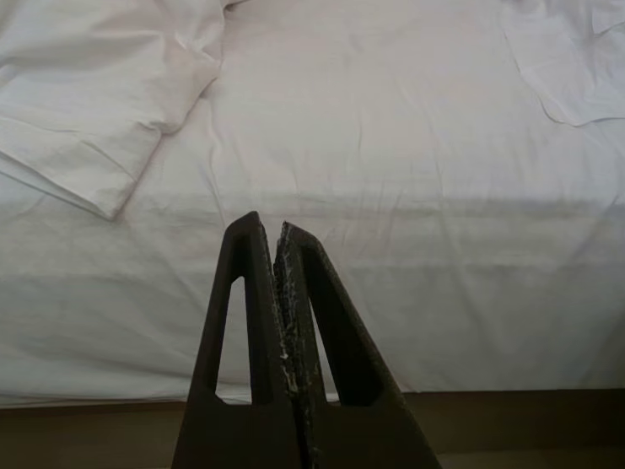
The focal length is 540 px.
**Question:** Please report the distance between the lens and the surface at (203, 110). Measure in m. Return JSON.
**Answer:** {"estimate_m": 0.447}

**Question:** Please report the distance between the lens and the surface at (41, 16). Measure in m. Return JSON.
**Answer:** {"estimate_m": 0.419}

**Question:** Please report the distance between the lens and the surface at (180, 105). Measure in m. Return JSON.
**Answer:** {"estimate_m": 0.425}

